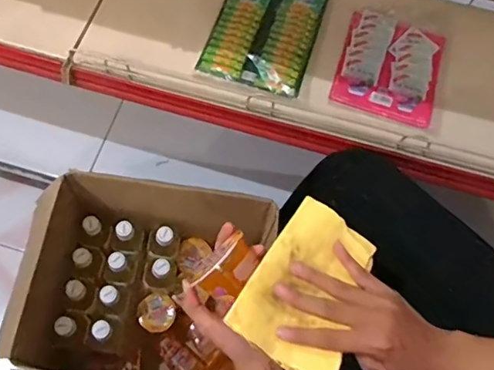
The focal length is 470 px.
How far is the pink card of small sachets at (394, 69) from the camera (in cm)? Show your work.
Opposite edges: (341, 54), (437, 82)
Real size ≈ 16.6 cm
Size in pixels = √((437 − 341)² + (82 − 54)²) = 100 px
Depth = focal length × real size ÷ size in pixels = 470 × 16.6 ÷ 100 = 78.0 cm
